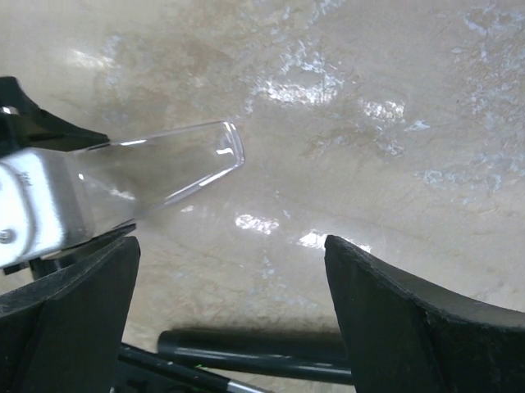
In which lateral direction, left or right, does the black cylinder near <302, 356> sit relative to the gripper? right
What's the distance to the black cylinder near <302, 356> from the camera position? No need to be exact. about 28 cm
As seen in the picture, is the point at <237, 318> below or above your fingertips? below
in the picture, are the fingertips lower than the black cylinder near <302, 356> no
